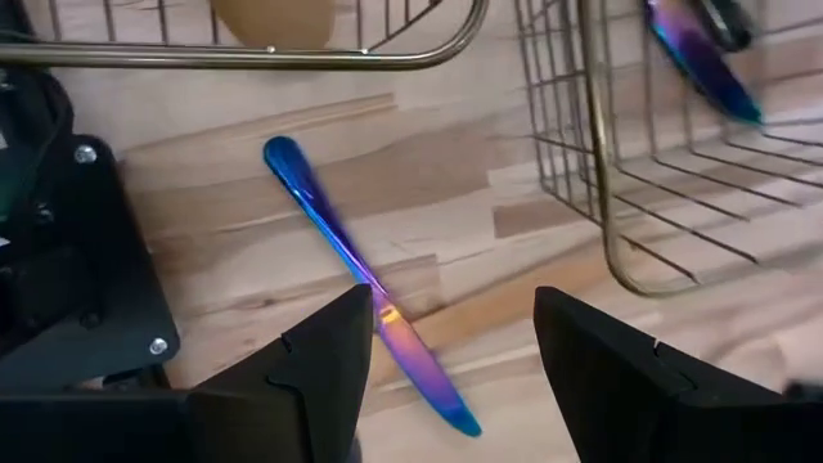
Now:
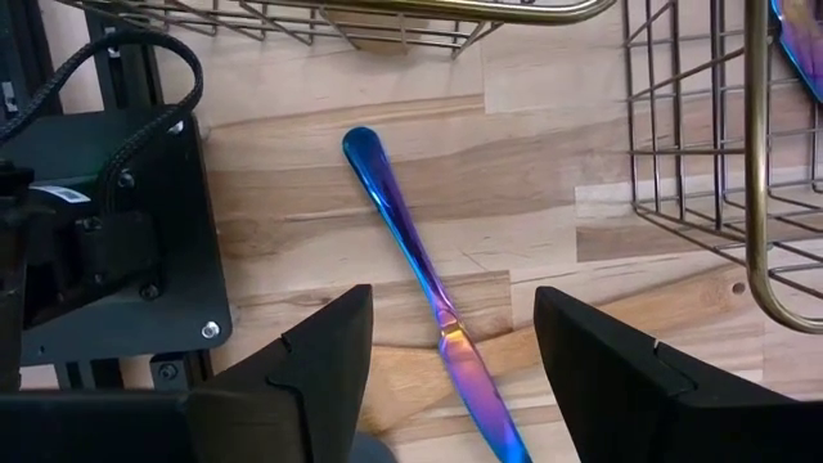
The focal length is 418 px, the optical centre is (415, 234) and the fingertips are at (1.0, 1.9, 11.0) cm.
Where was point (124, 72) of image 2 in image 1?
[21, 105]
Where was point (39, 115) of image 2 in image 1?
out of view
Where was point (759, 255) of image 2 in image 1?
[609, 236]
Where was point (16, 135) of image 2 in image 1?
out of view
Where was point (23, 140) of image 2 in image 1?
out of view
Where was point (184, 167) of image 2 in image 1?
[103, 193]
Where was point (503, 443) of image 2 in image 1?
[449, 407]
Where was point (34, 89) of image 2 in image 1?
out of view
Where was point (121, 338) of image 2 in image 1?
[66, 368]
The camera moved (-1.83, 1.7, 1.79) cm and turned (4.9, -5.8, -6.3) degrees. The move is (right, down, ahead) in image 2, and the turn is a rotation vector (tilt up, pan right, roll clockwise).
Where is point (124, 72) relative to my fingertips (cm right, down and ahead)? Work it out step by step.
In image 1: (21, 105)
Lens distortion: small
Corrected for the turn = (21, 105) rotated by (-4.9, 5.8, 6.3) degrees = (115, 116)
Parallax in y = 116 - 72 = 44 px
Pixels from centre = 116 - 234 = -118 px
Depth = (focal length * move down - pixels from centre * move ahead) / parallax = (418 * 1.7 - (-118) * 1.79) / 44 = (710.6 - (-211.22)) / 44 = 921.82 / 44 = 21.0 cm
Right of the camera ≈ -14.8 cm
Down from the camera ≈ -8.3 cm
Offset = (right, down, depth) - fingertips = (-14.8, -8.3, 21.0) - (1.0, 1.9, 11.0) = (-15.8, -10.2, 10.0) cm
Between the fingers? no
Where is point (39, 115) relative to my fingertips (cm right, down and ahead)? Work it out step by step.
In image 1: out of view, so can't triangulate
Estimated depth ≈ 20.8 cm
Right of the camera ≈ -19.0 cm
Down from the camera ≈ -6.0 cm
Offset = (right, down, depth) - fingertips = (-19.0, -6.0, 20.8) - (1.0, 1.9, 11.0) = (-20.0, -7.9, 9.8) cm
Between the fingers? no
